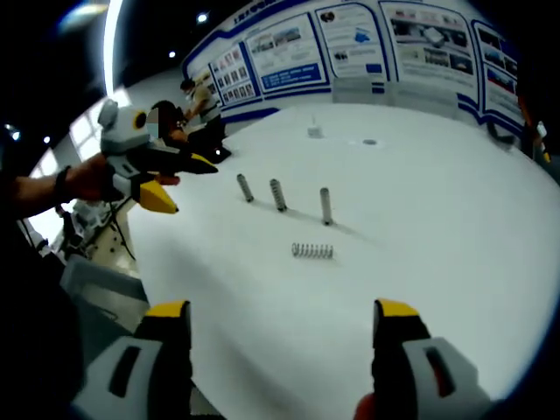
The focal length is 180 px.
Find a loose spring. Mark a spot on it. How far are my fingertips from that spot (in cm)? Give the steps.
Where the fingertips would meet: at (288, 300), depth: about 12.5 cm
Loose spring: at (312, 250), depth: about 23.2 cm
Ahead = object depth - fingertip depth = 23.2 - 12.5 = 10.7 cm
Right of the fingertips: about 3.4 cm
Down from the fingertips: about -1.8 cm
Straight-line distance = sqrt(ahead^2 + right^2 + down^2) = sqrt(10.7^2 + 3.4^2 + (-1.8)^2) = 11.4 cm
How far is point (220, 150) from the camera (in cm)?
57.0
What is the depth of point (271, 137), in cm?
62.5
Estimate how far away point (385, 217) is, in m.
0.239
